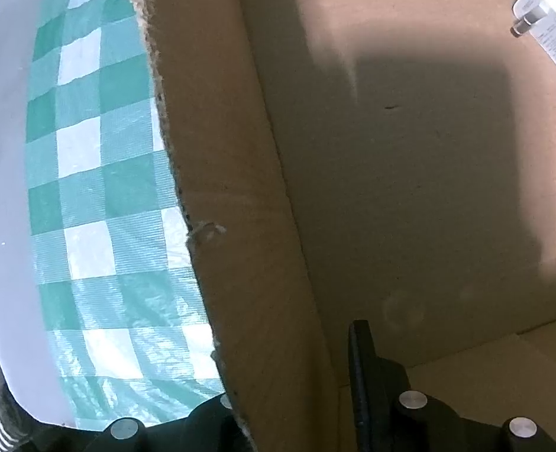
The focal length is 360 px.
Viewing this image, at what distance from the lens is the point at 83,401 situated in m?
0.193

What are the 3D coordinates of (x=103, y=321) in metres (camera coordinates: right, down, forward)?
(-0.102, 0.054, 0.188)

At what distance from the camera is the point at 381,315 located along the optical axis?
15.6 centimetres

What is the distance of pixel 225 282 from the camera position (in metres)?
0.068

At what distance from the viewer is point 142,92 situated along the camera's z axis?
18.2 cm

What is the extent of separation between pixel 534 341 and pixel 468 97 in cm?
12.1

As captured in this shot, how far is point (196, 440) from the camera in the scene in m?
0.067

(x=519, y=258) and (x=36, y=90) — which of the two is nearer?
(x=519, y=258)

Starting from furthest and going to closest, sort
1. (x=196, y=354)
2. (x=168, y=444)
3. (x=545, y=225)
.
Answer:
(x=196, y=354) → (x=545, y=225) → (x=168, y=444)

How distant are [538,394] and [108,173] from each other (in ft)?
0.738

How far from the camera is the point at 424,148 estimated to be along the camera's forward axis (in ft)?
0.494

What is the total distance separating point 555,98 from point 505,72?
32 mm

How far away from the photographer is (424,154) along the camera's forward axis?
15.1cm

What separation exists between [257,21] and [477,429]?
18.6 cm

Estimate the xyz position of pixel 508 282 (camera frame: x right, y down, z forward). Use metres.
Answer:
(0.109, 0.027, 0.146)

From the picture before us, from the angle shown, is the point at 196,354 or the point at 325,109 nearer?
the point at 325,109

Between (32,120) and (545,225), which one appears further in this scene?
(32,120)

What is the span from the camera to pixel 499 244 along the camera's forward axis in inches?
5.76

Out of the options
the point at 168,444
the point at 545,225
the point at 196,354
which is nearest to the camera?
the point at 168,444

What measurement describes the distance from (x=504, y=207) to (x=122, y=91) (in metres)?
0.210

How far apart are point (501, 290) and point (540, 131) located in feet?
0.270

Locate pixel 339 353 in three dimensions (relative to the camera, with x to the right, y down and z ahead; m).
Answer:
(0.028, 0.059, 0.159)

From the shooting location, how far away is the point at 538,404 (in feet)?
0.283
